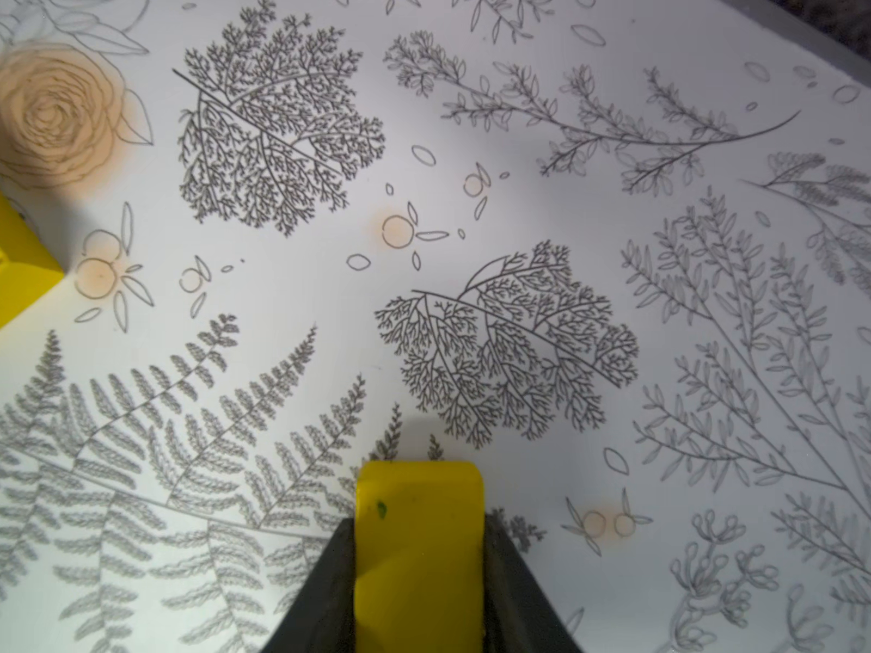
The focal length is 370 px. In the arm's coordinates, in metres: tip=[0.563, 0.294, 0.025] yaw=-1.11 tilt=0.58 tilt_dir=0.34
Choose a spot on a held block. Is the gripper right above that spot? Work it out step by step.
Held block: pixel (417, 576)
Spot straight below the gripper: (416, 537)
Offset right in the image ≈ -0.001 m
Offset up in the image ≈ 0.000 m
Image right, in the arm's axes = (cos(yaw), sin(yaw)) = (cos(-1.11), sin(-1.11)) = (0.445, -0.896)
Image up, in the arm's axes = (-sin(yaw), cos(yaw)) = (0.896, 0.445)
Move = offset right × image right + offset up × image up = -0.001 × (0.445, -0.896) + 0.000 × (0.896, 0.445) = (0.000, 0.001) m
Target = tip + move = (0.563, 0.294) + (0.000, 0.001) = (0.563, 0.295) m
Distance to move = √(0.000² + 0.001²) = 0.001 m
Lined up (within 0.02 m)? 0.001 < 0.02, so yes
